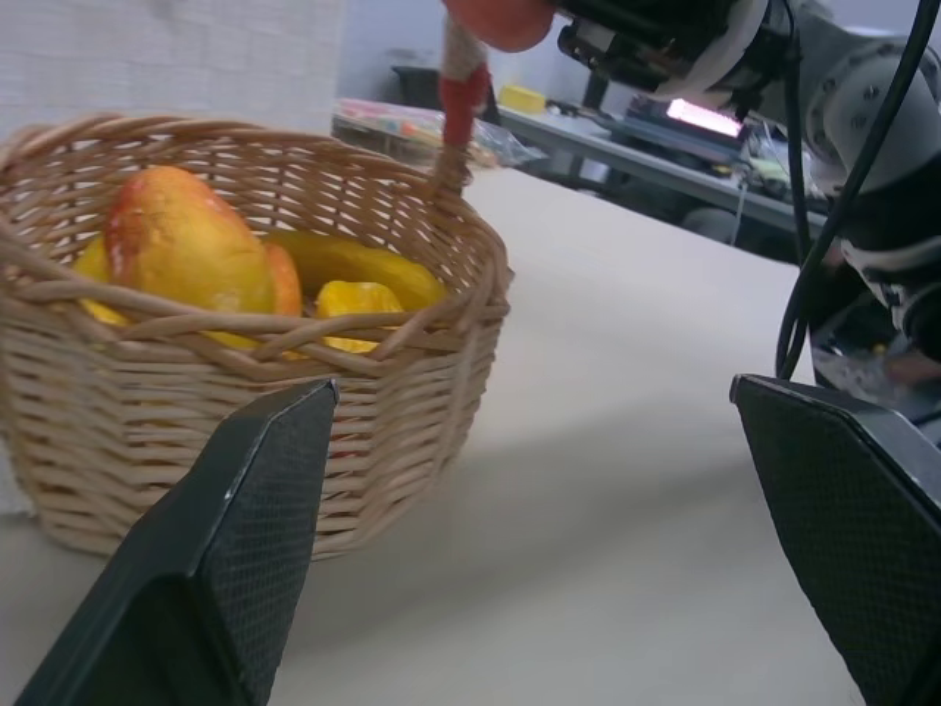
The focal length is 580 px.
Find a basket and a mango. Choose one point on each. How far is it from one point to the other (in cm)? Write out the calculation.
Basket: pixel (109, 411), depth ≈ 16.6 cm
Mango: pixel (178, 243), depth ≈ 20.8 cm
Difference in the image plane ≈ 5.7 cm
Depth difference = 20.8 − 16.6 = 4.2 cm
Straight-line distance = √(difference in the image plane² + depth difference²) = √(5.7² + 4.2²) = 7.1 cm
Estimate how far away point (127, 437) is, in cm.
16.9
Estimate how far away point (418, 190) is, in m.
0.305
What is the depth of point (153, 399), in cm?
16.2
